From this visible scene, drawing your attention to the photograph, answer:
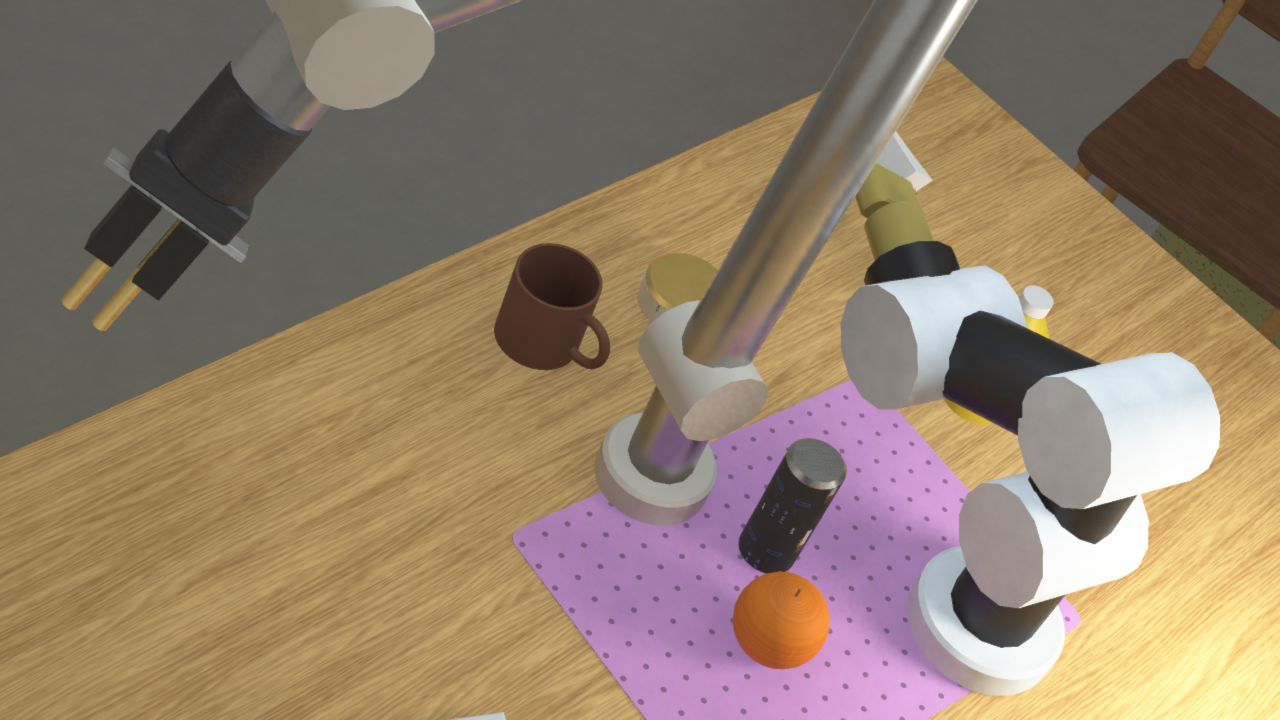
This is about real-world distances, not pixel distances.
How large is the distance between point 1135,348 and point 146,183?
118.5 centimetres

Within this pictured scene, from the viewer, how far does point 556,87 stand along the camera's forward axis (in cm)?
347.8

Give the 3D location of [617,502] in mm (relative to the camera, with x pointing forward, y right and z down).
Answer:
(1653, -19, 123)

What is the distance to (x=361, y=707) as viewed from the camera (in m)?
1.466

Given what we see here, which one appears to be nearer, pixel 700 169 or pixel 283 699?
pixel 283 699

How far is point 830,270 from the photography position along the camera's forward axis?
194.5 centimetres

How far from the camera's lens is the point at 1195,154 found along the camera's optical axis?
3106 mm

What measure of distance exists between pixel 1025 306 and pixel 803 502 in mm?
336

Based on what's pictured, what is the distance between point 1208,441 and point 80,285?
2.769 feet

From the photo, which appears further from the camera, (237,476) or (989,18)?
(989,18)

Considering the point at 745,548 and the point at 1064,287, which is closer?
the point at 745,548

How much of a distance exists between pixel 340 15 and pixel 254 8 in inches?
94.90

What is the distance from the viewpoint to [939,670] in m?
1.643

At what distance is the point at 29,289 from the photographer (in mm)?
2833

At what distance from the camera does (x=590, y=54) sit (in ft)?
11.705

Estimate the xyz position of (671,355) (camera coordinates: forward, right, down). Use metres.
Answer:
(1.558, 0.026, -0.004)

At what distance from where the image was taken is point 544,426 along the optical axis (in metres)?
1.702
